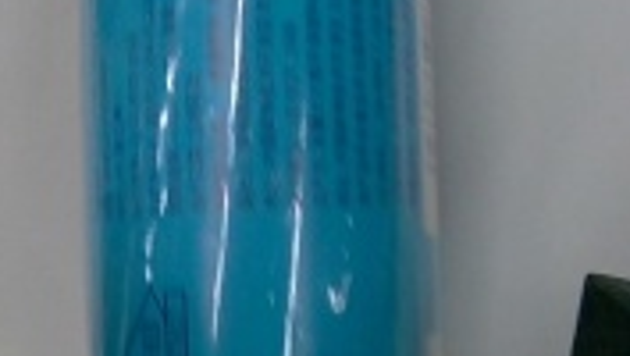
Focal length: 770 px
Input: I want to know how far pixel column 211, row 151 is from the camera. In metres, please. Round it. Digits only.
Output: 0.11
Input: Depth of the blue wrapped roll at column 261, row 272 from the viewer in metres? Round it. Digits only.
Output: 0.10
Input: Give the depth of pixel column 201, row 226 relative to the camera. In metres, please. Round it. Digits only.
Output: 0.11
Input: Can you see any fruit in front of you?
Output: No, there isn't any.
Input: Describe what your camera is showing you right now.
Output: A blue item in shiny clear wrapping stands out against a plain grey background, with rows of blurry dark print on its upper part. The top and bottom of the item run out of view. A dark object pokes in at the lower right corner, and the whole picture is rather blurry.
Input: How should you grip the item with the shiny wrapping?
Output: Close gently across its sides, without tearing the wrapping.
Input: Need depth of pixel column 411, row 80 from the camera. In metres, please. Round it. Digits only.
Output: 0.12
